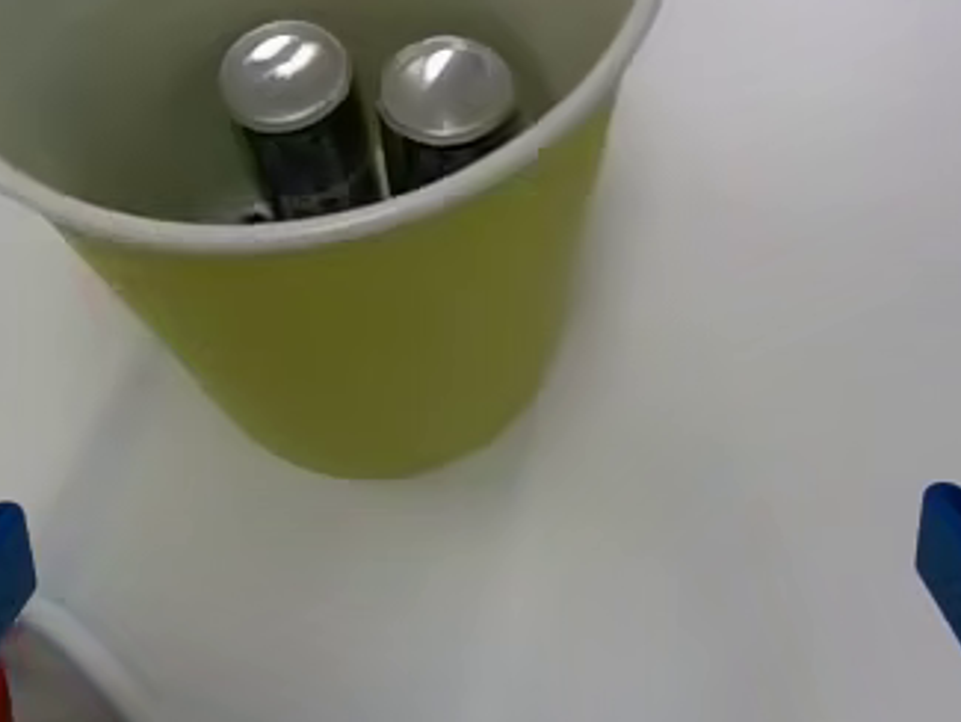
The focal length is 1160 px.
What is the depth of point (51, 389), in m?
0.487
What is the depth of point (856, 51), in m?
0.563
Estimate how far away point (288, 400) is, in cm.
37.1
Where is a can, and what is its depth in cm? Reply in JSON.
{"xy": [297, 99], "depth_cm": 38.6}
